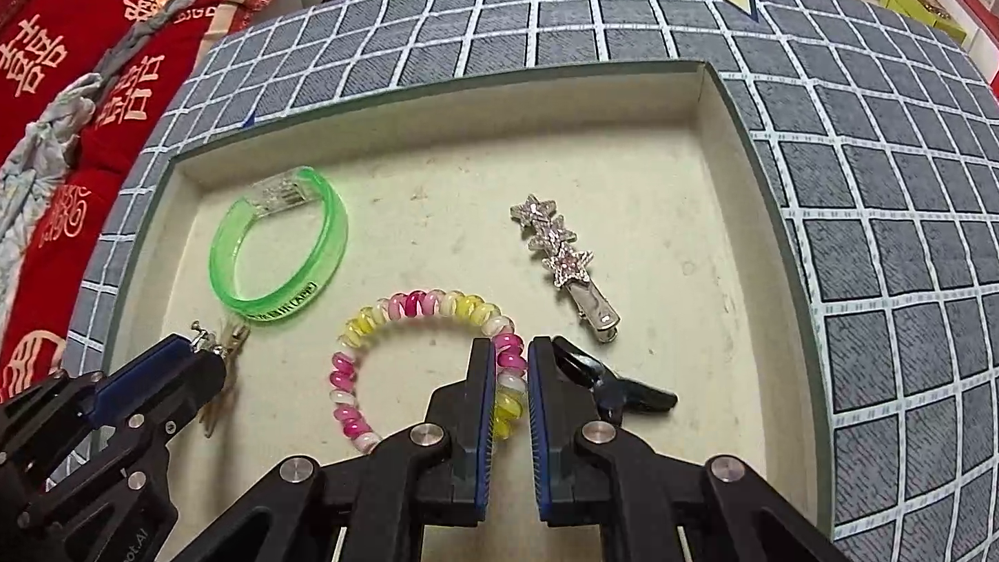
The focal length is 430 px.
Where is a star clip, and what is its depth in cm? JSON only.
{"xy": [564, 268], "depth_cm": 14.5}
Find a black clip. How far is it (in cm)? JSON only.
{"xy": [616, 385], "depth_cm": 11.6}
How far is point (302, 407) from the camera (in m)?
0.141
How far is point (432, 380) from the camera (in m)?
0.139
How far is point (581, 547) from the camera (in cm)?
10.6
